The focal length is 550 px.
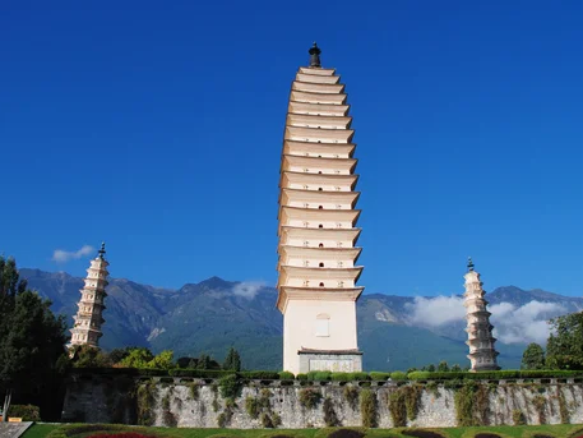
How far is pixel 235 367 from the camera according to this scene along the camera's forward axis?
58.8 meters

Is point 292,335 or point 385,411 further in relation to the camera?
point 292,335

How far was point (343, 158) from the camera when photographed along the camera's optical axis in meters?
41.3

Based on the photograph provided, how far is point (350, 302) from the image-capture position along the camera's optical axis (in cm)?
3669

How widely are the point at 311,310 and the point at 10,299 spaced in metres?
17.6

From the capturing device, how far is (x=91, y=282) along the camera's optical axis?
5105 centimetres

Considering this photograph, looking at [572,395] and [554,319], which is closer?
[572,395]

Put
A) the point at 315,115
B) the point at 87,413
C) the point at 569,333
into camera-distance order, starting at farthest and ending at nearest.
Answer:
the point at 315,115 > the point at 569,333 > the point at 87,413

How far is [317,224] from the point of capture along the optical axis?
39575 mm

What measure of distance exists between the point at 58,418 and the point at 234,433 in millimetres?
11410

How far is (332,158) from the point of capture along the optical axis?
4128cm

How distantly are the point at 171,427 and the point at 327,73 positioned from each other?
3086 centimetres

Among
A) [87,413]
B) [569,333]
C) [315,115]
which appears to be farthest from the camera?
[315,115]

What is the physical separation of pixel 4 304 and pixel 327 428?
16226 mm

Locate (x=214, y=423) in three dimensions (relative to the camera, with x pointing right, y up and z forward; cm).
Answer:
(-370, -992, 2728)

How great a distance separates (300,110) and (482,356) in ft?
83.9

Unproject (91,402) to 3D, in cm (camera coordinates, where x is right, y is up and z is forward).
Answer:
(-965, -886, 2726)

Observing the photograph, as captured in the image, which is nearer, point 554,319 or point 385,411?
point 385,411

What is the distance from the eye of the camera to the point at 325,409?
2798 cm

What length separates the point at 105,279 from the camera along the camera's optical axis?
5220 centimetres

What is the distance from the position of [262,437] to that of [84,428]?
715 cm

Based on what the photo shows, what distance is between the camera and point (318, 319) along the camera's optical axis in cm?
3617

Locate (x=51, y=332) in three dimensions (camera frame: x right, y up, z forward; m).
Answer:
(-11.73, -5.55, 27.64)
